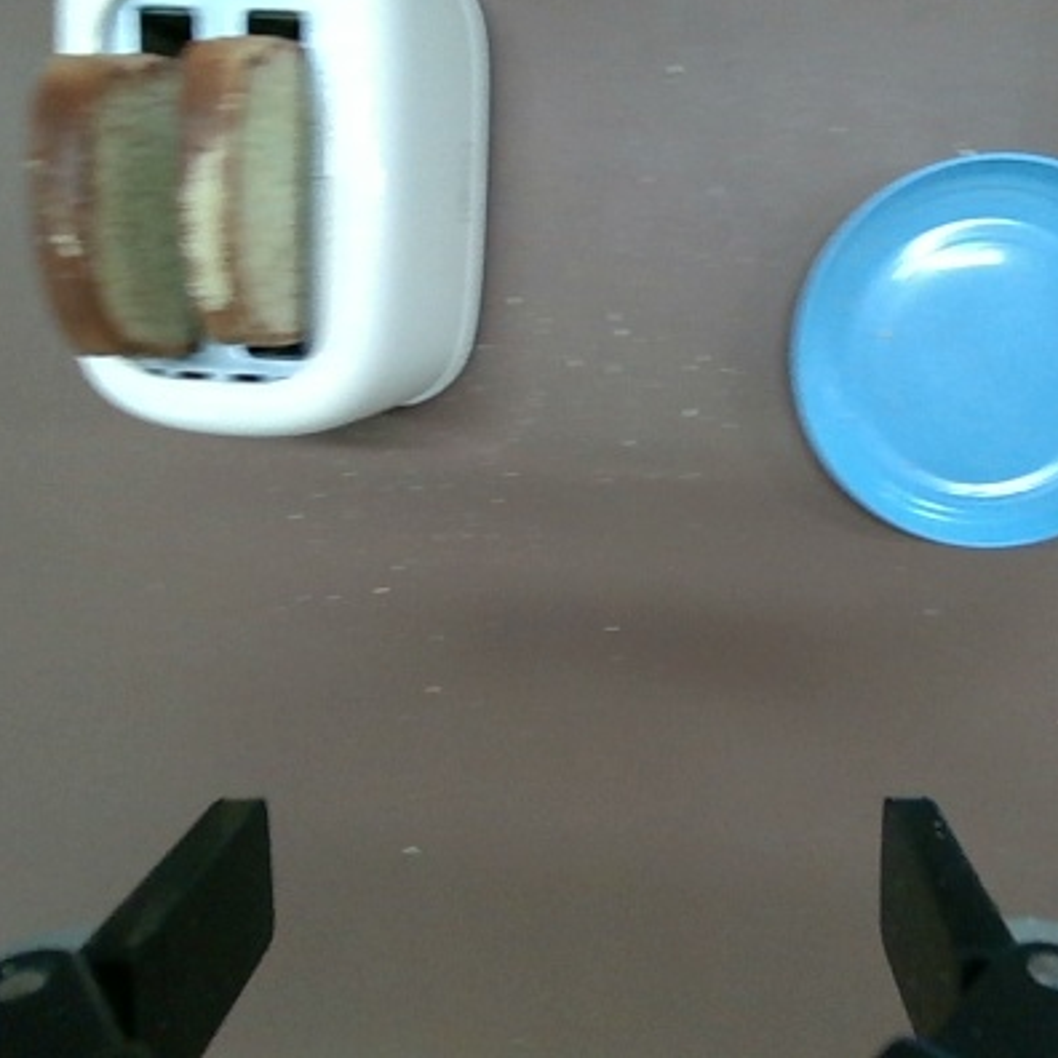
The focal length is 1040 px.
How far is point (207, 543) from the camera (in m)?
0.583
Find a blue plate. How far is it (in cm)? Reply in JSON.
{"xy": [995, 348], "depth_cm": 53.6}
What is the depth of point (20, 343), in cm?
57.1
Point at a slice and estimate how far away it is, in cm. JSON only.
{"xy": [105, 110], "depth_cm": 33.3}
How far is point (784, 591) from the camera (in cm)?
56.9
